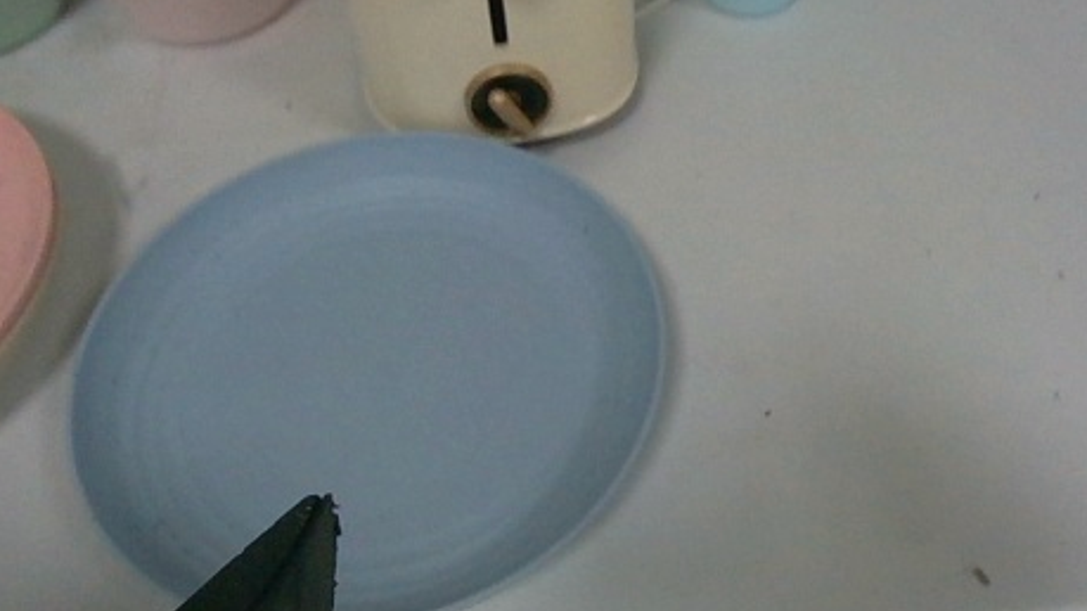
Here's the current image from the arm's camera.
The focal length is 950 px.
Operator: width of the blue plate at <401, 325>? Use m. Number only.
Robot: 0.225
Operator: Give me the depth of the blue plate at <401, 325>. Use m. Number only.
Robot: 0.395
